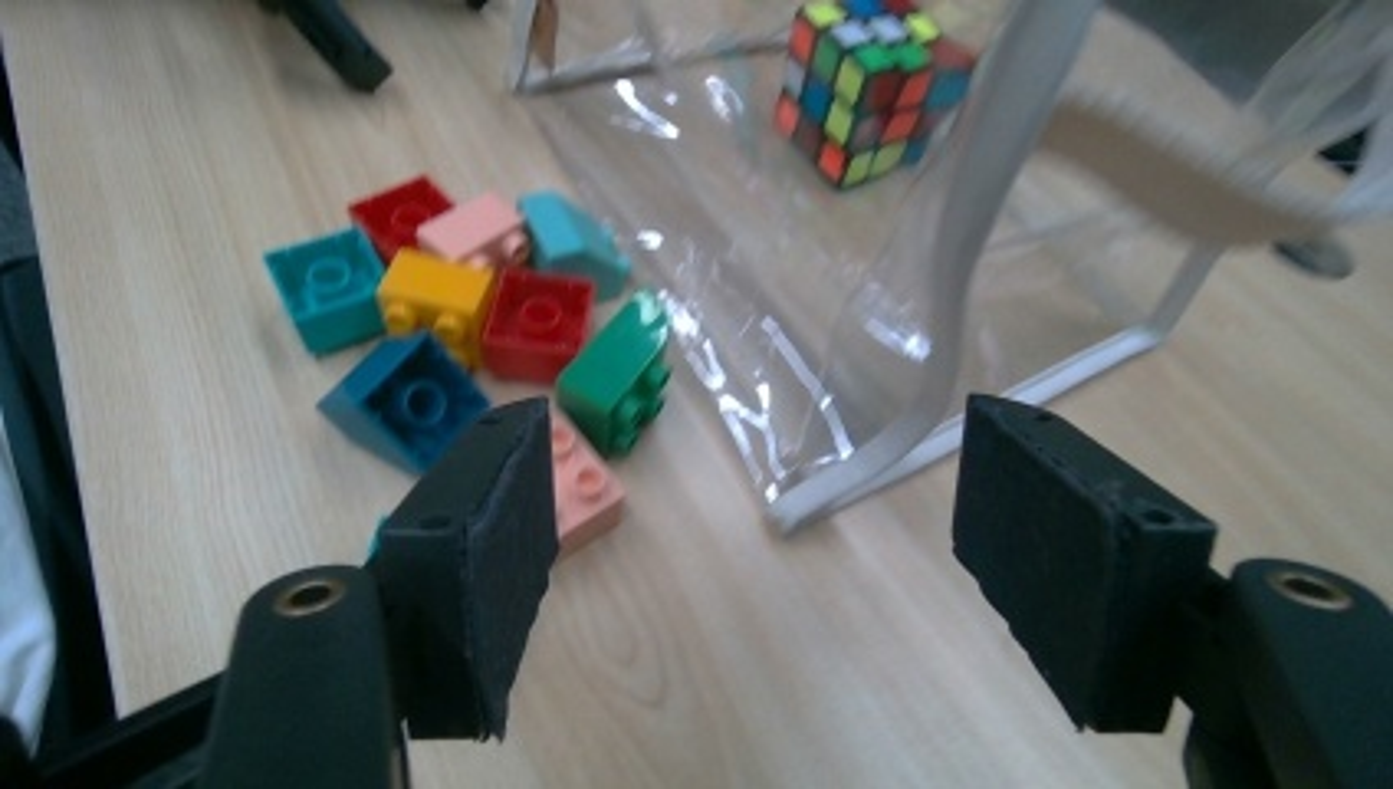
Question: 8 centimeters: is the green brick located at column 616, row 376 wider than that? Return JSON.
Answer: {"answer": false}

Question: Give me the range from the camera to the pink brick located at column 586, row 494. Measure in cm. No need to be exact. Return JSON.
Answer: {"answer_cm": 20}

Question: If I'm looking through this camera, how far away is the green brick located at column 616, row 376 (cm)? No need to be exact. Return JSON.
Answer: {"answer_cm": 21}

